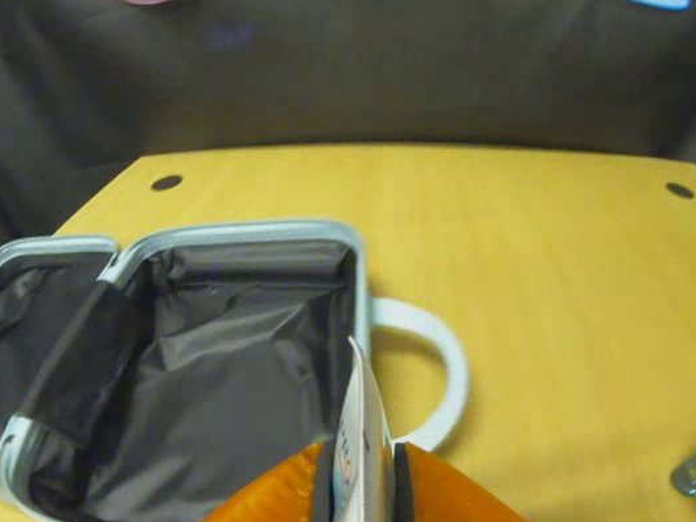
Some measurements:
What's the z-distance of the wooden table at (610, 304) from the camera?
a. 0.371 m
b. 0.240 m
a
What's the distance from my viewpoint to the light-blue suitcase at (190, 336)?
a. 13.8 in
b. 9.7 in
a
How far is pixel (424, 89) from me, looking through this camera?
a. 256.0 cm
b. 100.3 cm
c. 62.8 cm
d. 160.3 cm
c
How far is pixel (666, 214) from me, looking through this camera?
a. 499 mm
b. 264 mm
a
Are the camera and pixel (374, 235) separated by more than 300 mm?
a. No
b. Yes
b
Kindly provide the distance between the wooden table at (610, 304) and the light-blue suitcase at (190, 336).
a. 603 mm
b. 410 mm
b
